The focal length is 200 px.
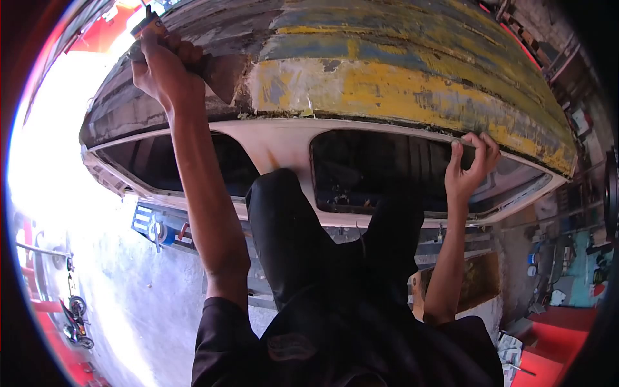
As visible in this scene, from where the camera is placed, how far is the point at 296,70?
0.244 m

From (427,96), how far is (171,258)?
280.4 centimetres

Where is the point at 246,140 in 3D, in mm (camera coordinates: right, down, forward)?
(-134, -112, 361)

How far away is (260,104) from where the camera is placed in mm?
277

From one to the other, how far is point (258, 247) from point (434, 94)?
0.452 meters

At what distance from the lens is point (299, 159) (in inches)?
15.77

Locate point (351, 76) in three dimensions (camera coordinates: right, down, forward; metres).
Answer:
(0.052, -0.171, 0.240)

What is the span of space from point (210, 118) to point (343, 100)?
0.227 meters

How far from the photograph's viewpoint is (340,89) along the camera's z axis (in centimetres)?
25.3

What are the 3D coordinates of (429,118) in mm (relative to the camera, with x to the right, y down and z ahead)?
(179, -123, 255)

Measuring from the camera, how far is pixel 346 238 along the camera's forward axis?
847mm

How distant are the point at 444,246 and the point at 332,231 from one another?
0.575 meters

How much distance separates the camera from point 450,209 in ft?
1.009

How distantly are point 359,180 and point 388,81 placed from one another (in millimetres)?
636

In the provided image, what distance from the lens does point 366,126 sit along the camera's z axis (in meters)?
0.276

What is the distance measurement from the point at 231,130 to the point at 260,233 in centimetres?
22.2

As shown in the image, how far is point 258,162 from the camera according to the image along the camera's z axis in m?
0.435

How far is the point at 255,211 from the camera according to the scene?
42.4 cm
